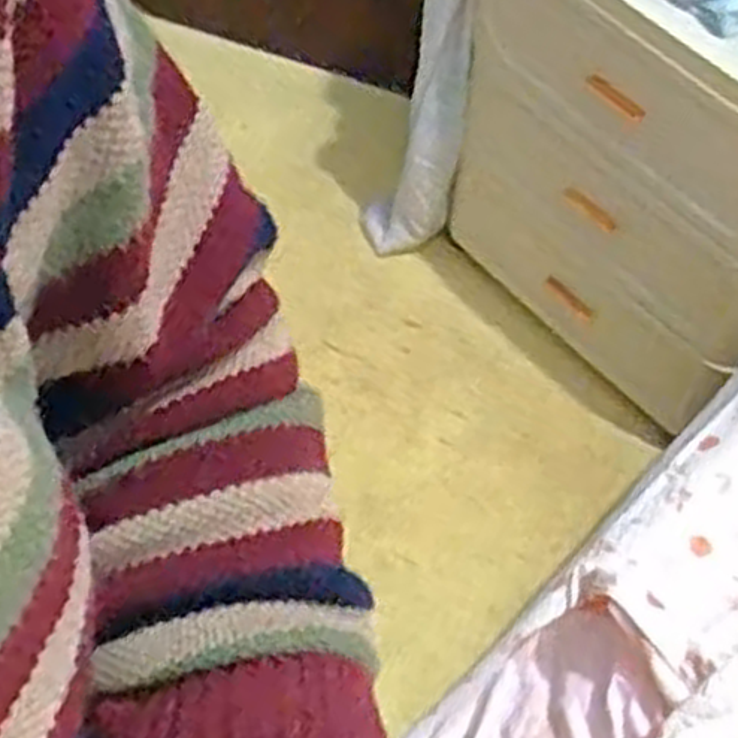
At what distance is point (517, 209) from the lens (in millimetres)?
1473

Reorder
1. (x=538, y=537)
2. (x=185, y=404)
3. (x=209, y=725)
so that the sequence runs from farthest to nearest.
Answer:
1. (x=538, y=537)
2. (x=185, y=404)
3. (x=209, y=725)

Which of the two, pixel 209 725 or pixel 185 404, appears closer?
pixel 209 725

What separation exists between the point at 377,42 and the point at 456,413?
584mm

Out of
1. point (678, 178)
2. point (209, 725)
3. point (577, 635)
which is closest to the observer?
point (209, 725)

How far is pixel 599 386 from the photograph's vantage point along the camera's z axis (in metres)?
1.526

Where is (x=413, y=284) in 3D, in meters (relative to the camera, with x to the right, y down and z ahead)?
(0.065, -0.123, 1.653)

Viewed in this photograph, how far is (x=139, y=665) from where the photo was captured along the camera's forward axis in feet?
1.010

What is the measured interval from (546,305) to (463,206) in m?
0.174

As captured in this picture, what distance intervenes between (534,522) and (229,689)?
1.172 m

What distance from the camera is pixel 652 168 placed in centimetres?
124.2

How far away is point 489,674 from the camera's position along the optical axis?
850mm

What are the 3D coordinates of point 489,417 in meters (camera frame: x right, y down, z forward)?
(0.163, 0.064, 1.547)

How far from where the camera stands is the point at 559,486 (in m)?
1.471

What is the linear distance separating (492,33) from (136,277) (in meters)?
1.134

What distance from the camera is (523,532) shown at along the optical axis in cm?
143.4

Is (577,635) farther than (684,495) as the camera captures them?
No

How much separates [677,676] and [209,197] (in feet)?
1.620

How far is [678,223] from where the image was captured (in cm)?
126.3

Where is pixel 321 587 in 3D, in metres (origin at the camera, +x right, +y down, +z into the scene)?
(-0.013, 0.062, 0.328)

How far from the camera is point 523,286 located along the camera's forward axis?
5.078 feet

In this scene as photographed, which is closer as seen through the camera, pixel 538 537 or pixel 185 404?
pixel 185 404

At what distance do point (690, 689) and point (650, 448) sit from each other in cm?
80.8
